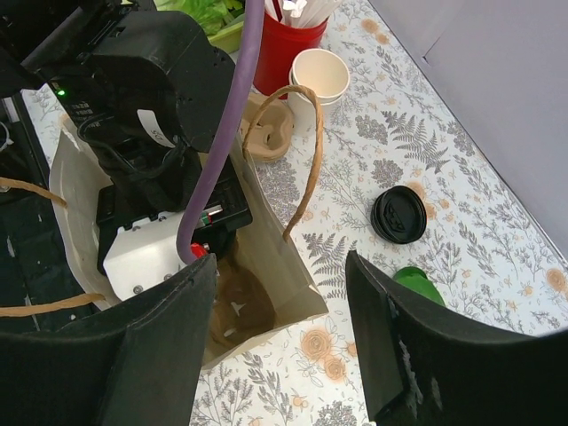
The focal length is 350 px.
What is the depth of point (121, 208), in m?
0.27
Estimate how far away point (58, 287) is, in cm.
46.1
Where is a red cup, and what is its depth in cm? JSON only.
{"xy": [282, 42], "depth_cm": 51.0}
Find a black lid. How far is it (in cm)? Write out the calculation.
Location: (397, 212)
Edge pixels: (379, 196), (420, 237)
Size in the image = sqrt((420 - 379)**2 + (237 - 196)**2) = 58 px
True size ~ 9.4 cm
Depth = focal length * true size / size in the image = 350 * 9.4 / 58 = 56.7 cm
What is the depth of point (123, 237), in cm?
24.0
